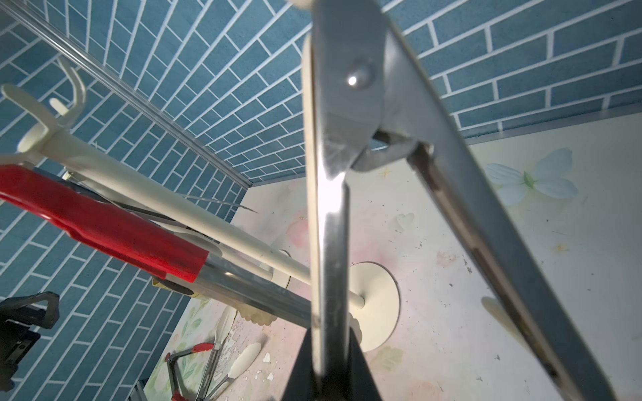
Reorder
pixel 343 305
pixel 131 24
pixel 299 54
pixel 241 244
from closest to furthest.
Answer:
pixel 343 305
pixel 241 244
pixel 299 54
pixel 131 24

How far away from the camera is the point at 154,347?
0.764 metres

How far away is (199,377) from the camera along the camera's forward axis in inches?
22.24

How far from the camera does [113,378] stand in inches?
26.96

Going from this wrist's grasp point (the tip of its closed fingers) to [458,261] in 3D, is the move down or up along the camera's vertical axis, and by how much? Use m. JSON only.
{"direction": "down", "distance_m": 0.025}

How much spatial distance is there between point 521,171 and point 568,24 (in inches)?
6.87

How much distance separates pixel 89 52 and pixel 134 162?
0.947 ft

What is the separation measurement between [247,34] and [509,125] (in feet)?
1.681

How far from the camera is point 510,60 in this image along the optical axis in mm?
320

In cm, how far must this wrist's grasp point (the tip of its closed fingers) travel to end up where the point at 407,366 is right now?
29.7

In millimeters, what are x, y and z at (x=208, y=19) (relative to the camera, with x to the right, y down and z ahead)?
(-227, -344, 440)

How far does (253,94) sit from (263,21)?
175 millimetres

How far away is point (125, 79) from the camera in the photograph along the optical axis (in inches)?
26.91

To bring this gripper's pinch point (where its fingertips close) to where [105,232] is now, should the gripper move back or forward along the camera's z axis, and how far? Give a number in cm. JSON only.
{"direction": "forward", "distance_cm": 5.2}

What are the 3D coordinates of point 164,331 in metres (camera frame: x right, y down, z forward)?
(-0.559, 0.402, 0.786)

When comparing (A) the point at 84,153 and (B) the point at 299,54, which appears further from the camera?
(B) the point at 299,54

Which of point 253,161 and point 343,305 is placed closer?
point 343,305

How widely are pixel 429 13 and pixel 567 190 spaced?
296 millimetres

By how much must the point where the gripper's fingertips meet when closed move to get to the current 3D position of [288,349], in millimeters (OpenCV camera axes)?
(-72, 213, 354)

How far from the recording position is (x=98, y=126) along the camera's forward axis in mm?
676

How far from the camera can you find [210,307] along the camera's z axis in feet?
2.267

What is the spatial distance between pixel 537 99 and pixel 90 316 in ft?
3.757

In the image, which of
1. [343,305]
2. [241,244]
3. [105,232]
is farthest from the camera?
[241,244]

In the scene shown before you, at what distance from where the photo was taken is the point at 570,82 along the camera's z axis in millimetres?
313

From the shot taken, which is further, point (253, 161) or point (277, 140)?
point (253, 161)

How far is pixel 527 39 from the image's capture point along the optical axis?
29.5 cm

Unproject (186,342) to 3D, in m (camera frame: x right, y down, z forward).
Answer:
(-0.414, 0.377, 0.675)
